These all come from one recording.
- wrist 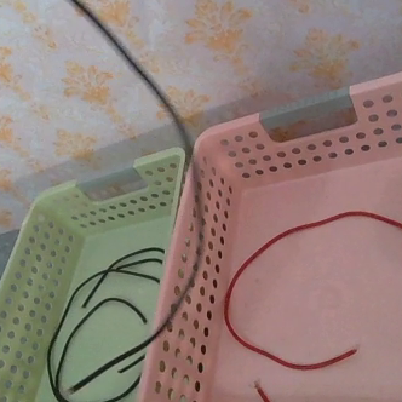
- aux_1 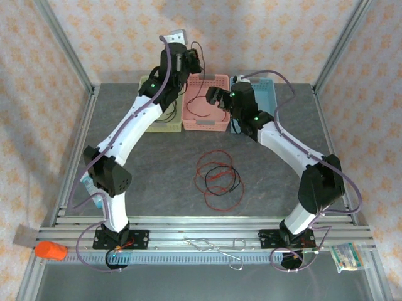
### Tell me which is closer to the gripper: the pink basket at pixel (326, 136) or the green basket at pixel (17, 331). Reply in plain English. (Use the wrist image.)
The pink basket — that one's closer.

